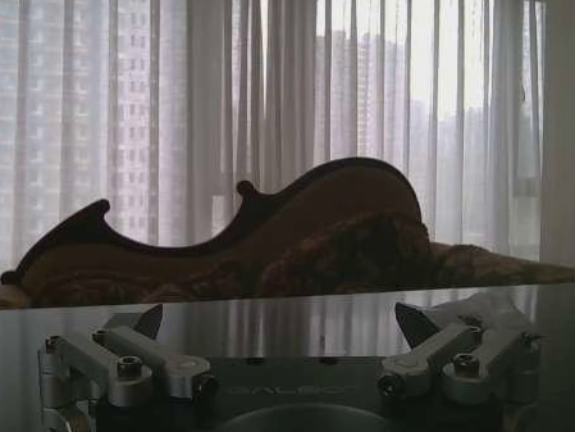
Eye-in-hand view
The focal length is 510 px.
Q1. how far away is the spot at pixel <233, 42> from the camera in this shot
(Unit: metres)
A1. 2.55

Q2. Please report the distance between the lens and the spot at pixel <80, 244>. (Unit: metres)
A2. 1.80

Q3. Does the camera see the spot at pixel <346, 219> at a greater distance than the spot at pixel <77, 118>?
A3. no

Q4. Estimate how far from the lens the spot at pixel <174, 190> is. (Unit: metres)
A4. 2.50

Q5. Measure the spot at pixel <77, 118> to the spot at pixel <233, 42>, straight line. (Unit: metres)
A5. 0.87

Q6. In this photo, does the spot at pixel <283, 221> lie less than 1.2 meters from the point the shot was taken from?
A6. no

